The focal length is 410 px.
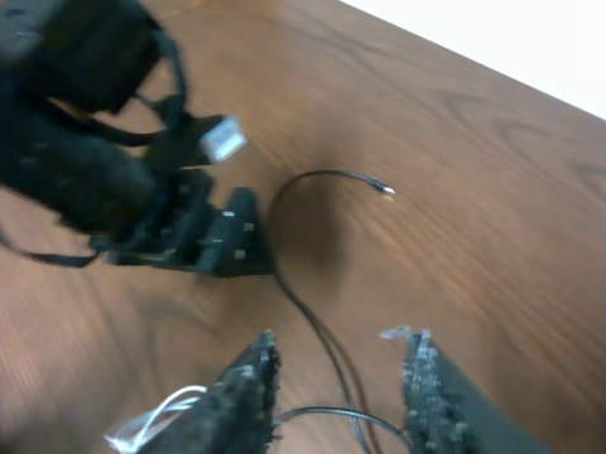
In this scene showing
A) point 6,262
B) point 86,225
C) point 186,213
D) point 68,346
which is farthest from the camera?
point 6,262

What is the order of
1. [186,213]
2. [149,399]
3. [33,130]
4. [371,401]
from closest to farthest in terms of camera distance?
[33,130] → [186,213] → [371,401] → [149,399]

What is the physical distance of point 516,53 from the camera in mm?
549

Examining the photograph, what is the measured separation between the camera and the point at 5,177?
0.21 meters

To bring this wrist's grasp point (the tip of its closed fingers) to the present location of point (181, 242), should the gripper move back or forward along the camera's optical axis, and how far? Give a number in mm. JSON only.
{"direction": "forward", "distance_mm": 173}

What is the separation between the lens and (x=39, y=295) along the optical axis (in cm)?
45.6

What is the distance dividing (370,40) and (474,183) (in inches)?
13.26

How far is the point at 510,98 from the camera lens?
1.806 ft

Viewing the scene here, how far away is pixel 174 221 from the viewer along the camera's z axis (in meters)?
0.28

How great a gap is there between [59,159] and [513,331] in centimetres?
37.8

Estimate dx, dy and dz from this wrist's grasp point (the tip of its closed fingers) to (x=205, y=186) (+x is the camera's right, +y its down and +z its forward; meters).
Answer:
(-0.072, -0.062, 0.188)

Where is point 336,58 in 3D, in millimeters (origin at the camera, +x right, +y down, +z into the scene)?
(55, -270, 651)

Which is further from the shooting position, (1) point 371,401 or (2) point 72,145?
(1) point 371,401

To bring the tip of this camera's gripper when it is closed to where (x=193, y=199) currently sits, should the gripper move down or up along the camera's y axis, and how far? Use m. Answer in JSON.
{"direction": "up", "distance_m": 0.053}

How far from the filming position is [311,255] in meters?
0.44

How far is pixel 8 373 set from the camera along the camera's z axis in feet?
1.34

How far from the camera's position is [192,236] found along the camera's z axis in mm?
275

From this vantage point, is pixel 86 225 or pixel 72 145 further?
pixel 86 225

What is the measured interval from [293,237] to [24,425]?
0.980 feet

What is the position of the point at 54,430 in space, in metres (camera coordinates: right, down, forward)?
(-0.217, 0.179, 0.373)

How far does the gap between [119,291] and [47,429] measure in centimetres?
13.5

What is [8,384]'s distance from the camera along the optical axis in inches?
15.87

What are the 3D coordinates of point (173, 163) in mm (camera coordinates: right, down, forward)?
(-92, -46, 299)

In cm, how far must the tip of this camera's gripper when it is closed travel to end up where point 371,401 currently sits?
28.5

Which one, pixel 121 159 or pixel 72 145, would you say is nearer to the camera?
pixel 72 145

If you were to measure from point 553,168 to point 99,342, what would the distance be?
538 mm

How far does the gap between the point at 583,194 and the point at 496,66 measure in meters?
0.25
